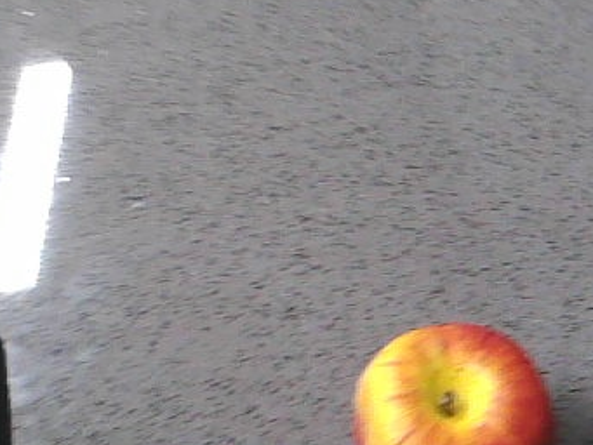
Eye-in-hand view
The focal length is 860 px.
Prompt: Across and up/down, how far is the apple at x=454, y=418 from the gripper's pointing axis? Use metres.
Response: 0.048 m right, then 0.104 m down

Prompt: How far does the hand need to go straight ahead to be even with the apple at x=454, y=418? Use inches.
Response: approx. 5.4 in

